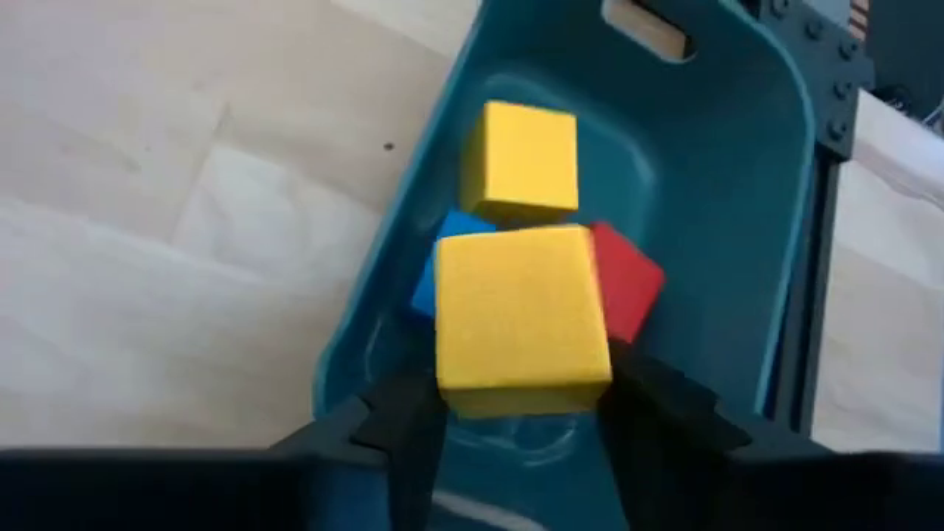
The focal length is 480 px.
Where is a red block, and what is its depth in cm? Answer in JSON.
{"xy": [630, 275], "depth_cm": 14.4}
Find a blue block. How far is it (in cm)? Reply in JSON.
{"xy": [460, 223], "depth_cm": 13.0}
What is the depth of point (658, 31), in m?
0.158
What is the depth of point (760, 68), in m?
0.144
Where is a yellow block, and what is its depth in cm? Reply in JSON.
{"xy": [522, 354], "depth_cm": 8.5}
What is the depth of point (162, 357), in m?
0.131
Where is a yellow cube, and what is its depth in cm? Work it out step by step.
Pixel: (519, 152)
Edge pixels: (519, 105), (519, 220)
Apparent size = 220 − 105 = 115 px
True size ≈ 3.4 cm
Distance from the camera = focal length × true size / apparent size = 480 × 3.4 / 115 = 14.2 cm
